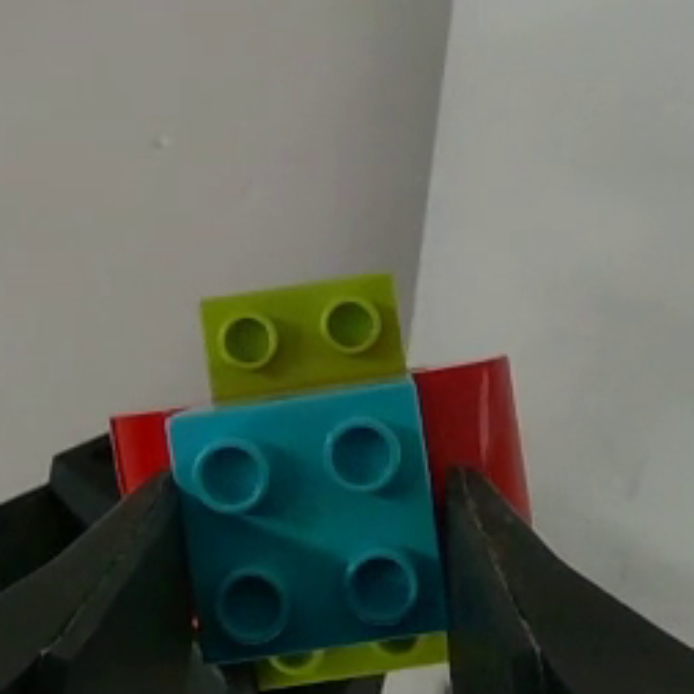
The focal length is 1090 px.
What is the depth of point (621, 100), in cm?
47.0
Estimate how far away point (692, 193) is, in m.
0.416
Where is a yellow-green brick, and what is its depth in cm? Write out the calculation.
Position in the image: (322, 333)
Edge pixels: (208, 351), (398, 323)
Apparent size = √((398 - 208)² + (351 - 323)²) = 192 px
Physical size ≈ 2.9 cm
Distance from the camera = focal length × physical size / apparent size = 1090 × 2.9 / 192 = 16.5 cm
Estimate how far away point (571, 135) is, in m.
0.513
